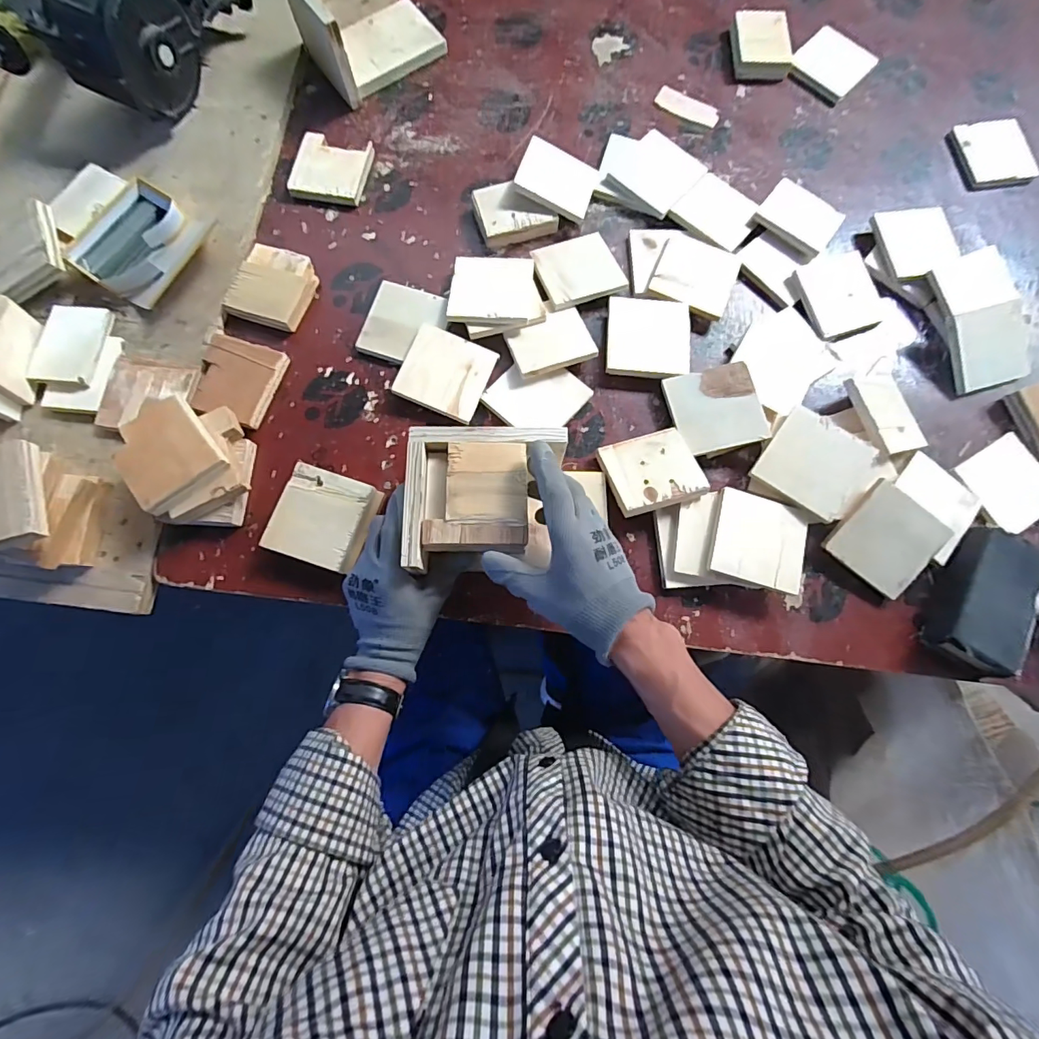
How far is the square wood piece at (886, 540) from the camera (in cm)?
49.1
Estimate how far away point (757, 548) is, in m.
0.485
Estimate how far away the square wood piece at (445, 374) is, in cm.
53.0
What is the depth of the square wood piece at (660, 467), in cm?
50.2
